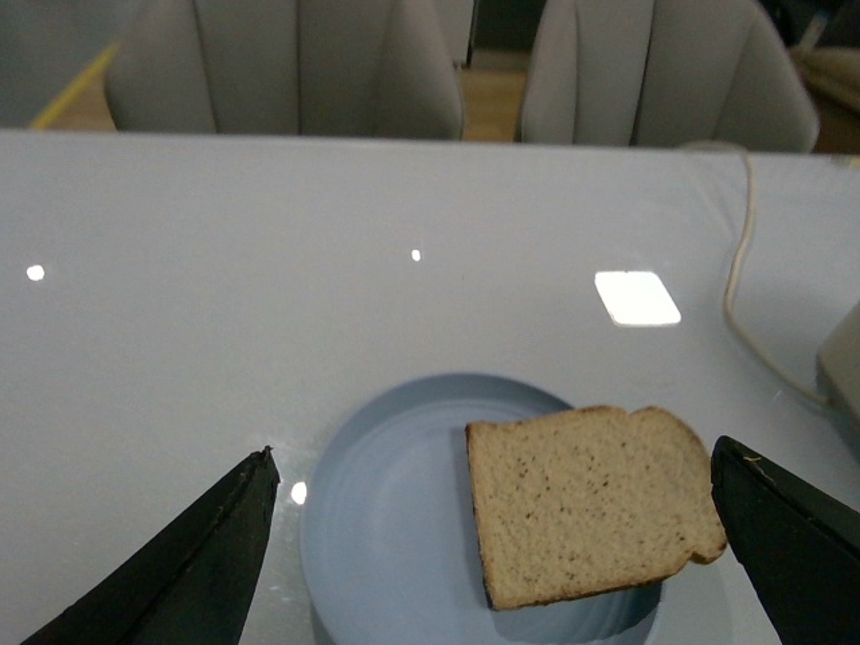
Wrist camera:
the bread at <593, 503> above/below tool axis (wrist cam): 6.1 inches down
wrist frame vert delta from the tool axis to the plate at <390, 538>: 7.2 inches down
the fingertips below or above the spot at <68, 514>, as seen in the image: above
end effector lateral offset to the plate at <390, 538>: 1.2 inches left
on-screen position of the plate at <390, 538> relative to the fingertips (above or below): below
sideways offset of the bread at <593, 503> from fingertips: 3.1 inches right
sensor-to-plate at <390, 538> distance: 11.8 inches
